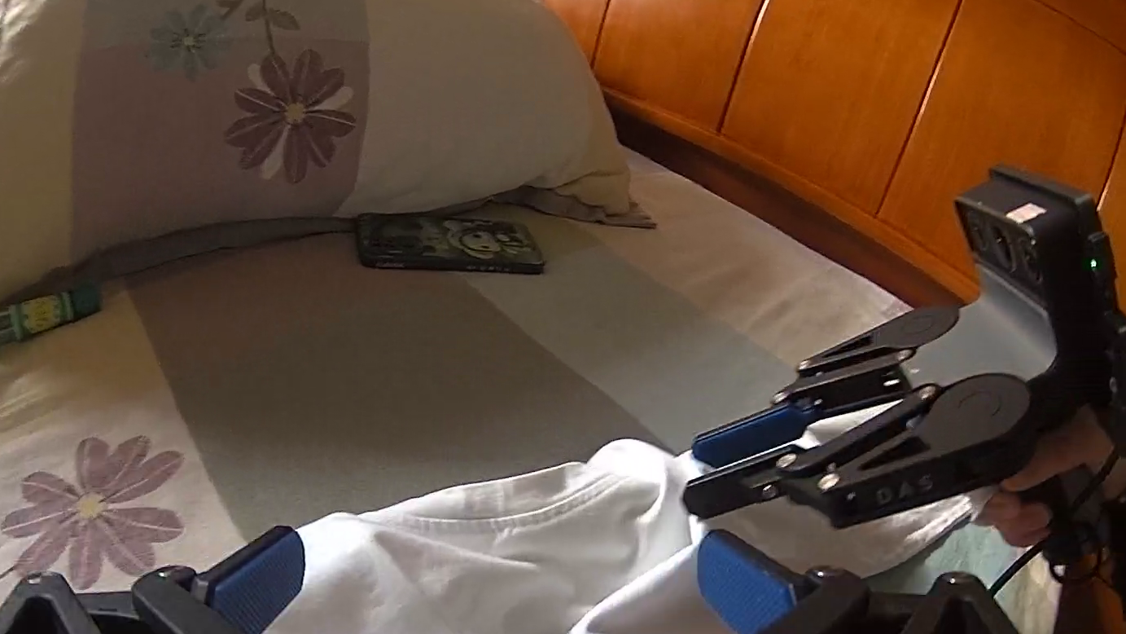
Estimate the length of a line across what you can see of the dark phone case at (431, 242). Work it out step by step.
Physical size: about 14.8 cm
Endpoints: (354, 240), (538, 245)
Apparent size = sqrt((538 - 354)^2 + (245 - 240)^2) = 184 px
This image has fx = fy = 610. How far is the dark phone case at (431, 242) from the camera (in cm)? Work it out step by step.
Depth = focal length * physical size / apparent size = 610 * 14.8 / 184 = 49.1 cm
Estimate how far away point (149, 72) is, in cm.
34.4
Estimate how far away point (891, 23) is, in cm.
54.9
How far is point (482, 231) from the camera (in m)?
0.493
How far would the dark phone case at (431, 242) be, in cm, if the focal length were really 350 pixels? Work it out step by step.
Depth = focal length * physical size / apparent size = 350 * 14.8 / 184 = 28.2 cm
